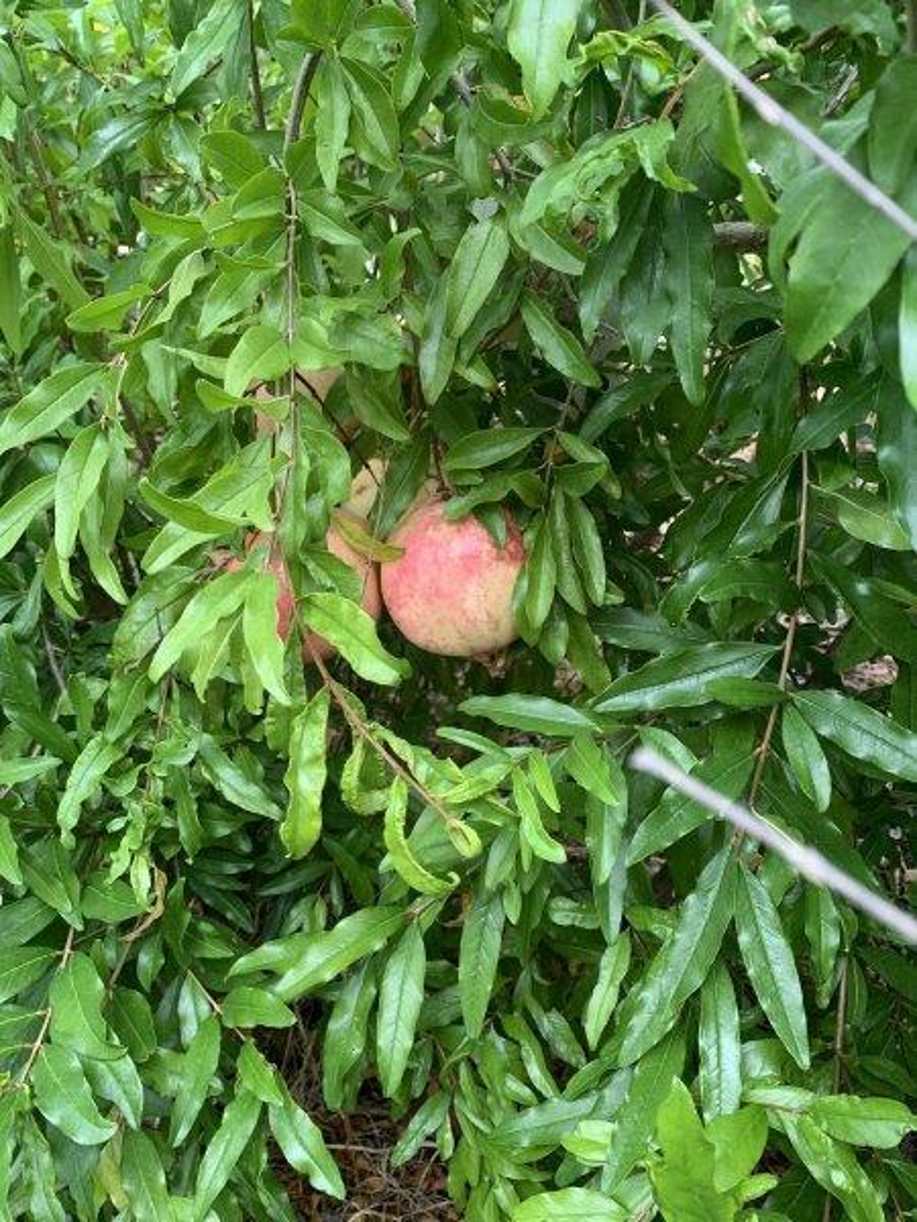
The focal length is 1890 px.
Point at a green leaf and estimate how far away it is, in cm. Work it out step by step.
Pixel: (679, 962)
Edge pixels: (622, 1064), (730, 850)
Apparent size = √((730 - 622)² + (1064 - 850)²) = 240 px
Actual size ≈ 11.4 cm
Distance = focal length · actual size / apparent size = 1890 · 11.4 / 240 = 89.8 cm
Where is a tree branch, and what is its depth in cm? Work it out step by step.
Pixel: (300, 98)
Edge pixels: (286, 151), (314, 51)
Apparent size = √((314 - 286)² + (151 - 51)²) = 104 px
Actual size ≈ 4.9 cm
Distance = focal length · actual size / apparent size = 1890 · 4.9 / 104 = 89.0 cm
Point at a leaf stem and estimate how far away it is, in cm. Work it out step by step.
Pixel: (789, 638)
Edge pixels: (752, 809), (805, 455)
Apparent size = √((805 - 752)² + (809 - 455)²) = 358 px
Actual size ≈ 17.5 cm
Distance = focal length · actual size / apparent size = 1890 · 17.5 / 358 = 92.4 cm
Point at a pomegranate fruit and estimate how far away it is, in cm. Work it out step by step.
Pixel: (453, 583)
Edge pixels: (420, 502), (481, 652)
Apparent size = √((481 - 420)² + (652 - 502)²) = 162 px
Actual size ≈ 8.6 cm
Distance = focal length · actual size / apparent size = 1890 · 8.6 / 162 = 100.3 cm
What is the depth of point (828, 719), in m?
0.903
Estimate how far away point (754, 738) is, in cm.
93.1
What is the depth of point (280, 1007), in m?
1.040
